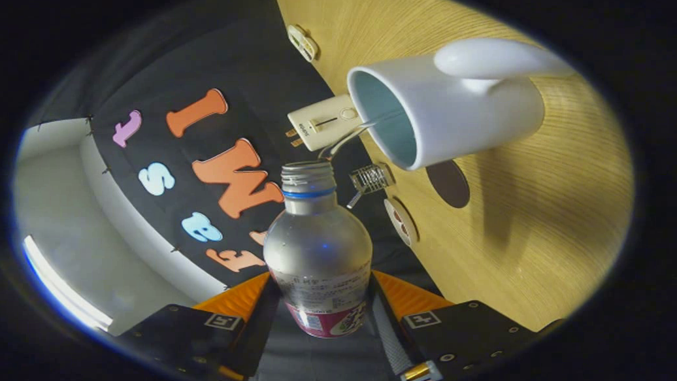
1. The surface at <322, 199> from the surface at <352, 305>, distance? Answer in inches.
2.9 inches
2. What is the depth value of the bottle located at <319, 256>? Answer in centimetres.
9.2 centimetres
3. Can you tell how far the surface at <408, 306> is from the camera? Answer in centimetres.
8.2 centimetres
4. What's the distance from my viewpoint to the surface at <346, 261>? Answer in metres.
0.095 metres
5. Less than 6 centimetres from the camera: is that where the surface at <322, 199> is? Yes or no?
no
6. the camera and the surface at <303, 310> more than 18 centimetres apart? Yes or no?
no
